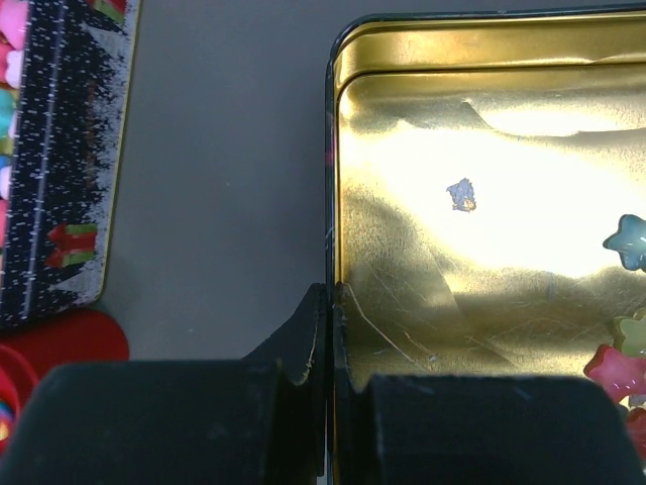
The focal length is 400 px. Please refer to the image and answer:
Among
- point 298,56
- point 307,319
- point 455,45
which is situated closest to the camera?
point 307,319

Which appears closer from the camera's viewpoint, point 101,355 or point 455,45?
point 455,45

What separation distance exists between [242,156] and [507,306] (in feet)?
0.46

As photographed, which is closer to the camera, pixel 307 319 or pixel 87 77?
pixel 307 319

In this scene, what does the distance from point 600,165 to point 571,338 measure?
0.08 m

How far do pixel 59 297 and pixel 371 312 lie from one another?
142 millimetres

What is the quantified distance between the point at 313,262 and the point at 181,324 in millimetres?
76

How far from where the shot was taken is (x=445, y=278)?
0.18 meters

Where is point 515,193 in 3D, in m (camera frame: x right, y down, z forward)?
(0.083, -0.022, 0.175)

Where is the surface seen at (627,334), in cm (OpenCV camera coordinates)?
(13.1, 4.0, 17.0)

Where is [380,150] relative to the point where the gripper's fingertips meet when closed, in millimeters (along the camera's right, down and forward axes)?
(22, -60, 26)

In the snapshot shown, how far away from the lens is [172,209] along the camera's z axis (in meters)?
0.20

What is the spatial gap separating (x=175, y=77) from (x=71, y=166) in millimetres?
64

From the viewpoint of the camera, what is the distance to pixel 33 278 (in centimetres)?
16.0

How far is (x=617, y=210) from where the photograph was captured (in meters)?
0.17

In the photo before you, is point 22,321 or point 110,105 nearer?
point 22,321

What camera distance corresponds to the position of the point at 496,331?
176 mm

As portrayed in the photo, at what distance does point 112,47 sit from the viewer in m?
0.18

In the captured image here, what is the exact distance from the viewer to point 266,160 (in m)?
0.18

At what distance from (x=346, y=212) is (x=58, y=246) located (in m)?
0.13

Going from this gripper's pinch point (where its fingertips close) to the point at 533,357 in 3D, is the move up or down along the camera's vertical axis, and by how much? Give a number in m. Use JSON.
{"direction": "down", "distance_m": 0.032}

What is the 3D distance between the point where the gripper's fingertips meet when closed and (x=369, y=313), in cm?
3.9

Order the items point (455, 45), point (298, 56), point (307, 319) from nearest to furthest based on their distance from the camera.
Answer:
point (307, 319) → point (455, 45) → point (298, 56)

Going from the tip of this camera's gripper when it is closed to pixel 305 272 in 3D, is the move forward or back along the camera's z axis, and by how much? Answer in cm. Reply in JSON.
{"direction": "forward", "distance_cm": 3.7}

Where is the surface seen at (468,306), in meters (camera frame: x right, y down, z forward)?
(0.063, 0.029, 0.177)

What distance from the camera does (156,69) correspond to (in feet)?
0.63

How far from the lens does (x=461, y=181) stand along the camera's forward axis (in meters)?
0.17
